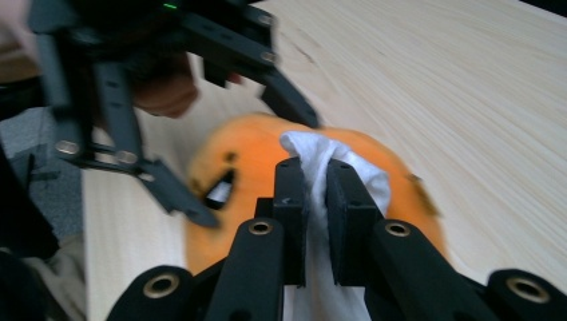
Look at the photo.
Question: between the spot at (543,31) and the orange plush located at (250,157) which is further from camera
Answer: The spot at (543,31)

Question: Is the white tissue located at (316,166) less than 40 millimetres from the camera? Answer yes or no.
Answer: No

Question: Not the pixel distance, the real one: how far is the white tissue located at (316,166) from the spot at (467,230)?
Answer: 162 millimetres

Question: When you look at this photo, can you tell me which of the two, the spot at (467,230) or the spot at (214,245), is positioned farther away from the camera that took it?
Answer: The spot at (467,230)

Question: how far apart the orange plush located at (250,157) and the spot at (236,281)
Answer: 69 millimetres

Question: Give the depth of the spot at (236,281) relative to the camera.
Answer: 52 millimetres

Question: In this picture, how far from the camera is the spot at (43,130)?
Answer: 1332 millimetres

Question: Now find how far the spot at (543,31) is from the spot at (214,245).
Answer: 479 millimetres

